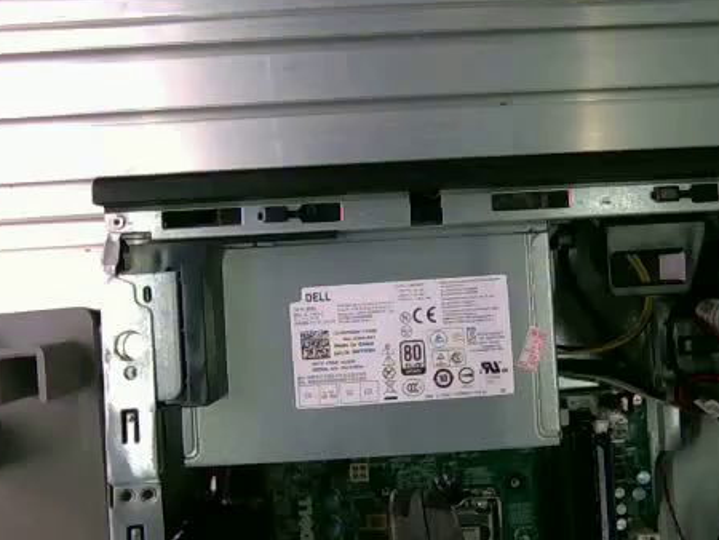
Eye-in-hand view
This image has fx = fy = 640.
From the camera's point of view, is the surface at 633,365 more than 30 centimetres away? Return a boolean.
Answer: true
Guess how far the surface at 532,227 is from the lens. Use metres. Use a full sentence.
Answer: Looking through the camera, the surface at 532,227 is about 0.223 metres away.
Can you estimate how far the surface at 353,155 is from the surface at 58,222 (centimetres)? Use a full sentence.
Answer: The direct distance between the surface at 58,222 and the surface at 353,155 works out to 18.2 centimetres.
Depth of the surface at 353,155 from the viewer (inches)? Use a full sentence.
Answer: Seen from the camera, the surface at 353,155 lies at a depth of 15.1 inches.
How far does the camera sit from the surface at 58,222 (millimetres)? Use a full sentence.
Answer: In camera coordinates, the surface at 58,222 has a depth of 385 millimetres.
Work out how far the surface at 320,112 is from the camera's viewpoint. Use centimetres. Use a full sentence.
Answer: The range from the camera to the surface at 320,112 is 38.5 centimetres.
